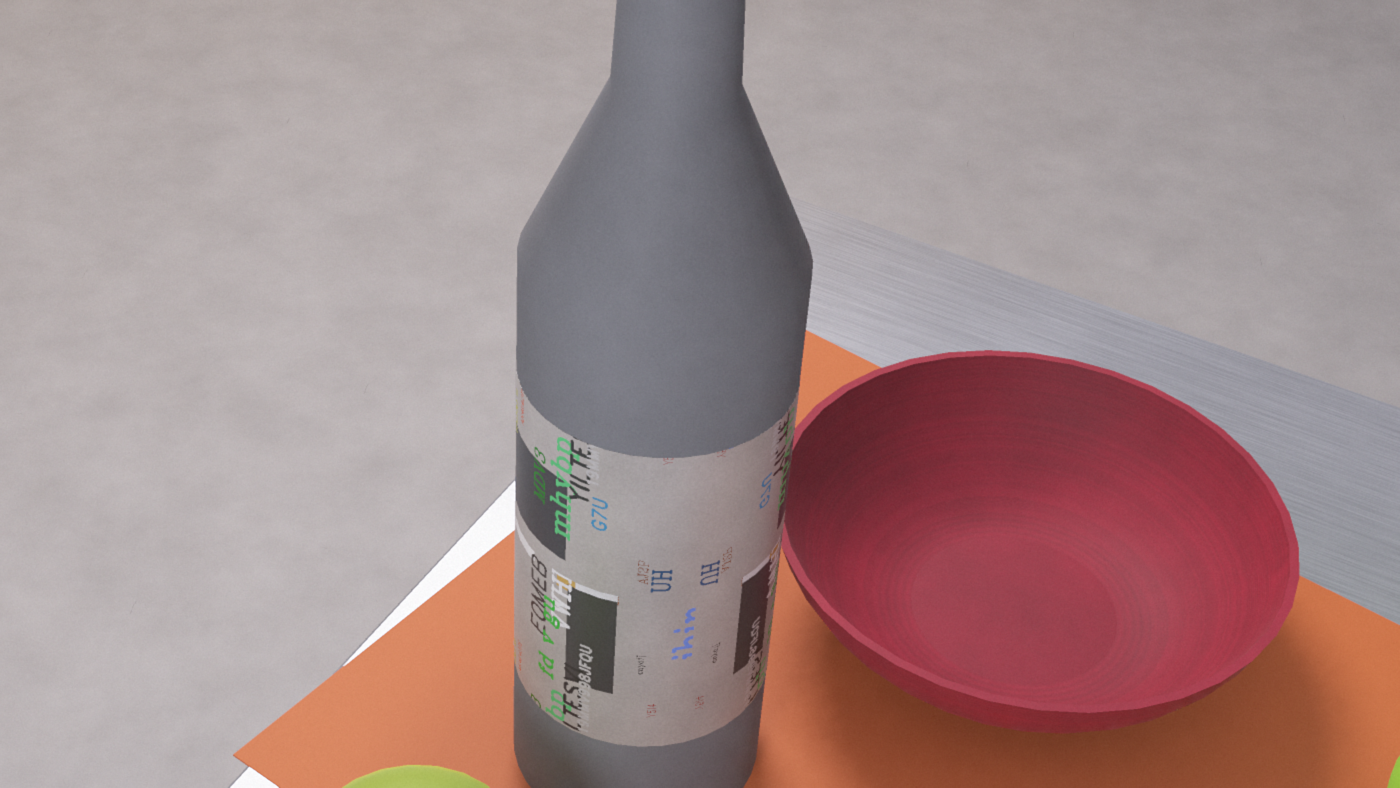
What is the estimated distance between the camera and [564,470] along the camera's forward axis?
558 millimetres

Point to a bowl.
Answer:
(1036, 540)

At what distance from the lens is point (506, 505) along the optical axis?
749mm

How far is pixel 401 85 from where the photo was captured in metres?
2.10

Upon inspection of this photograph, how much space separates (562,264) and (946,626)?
0.24 metres

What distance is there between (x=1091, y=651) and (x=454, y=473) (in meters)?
1.02

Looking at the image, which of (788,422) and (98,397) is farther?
(98,397)

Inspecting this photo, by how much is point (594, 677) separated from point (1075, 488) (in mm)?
227

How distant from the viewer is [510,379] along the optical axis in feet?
5.80

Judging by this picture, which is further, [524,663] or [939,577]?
[939,577]

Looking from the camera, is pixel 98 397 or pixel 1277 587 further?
pixel 98 397

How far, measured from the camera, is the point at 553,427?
1.814 feet

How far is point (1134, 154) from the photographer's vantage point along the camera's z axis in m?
2.09

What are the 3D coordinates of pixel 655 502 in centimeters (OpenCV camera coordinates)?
(-1.1, 2.8, 55.5)

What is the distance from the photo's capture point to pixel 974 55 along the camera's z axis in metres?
2.21

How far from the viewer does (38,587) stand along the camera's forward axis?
1.55 meters

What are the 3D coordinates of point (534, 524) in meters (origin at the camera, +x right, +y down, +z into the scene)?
(-0.045, 0.035, 0.582)

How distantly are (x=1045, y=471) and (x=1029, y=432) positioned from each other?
15mm
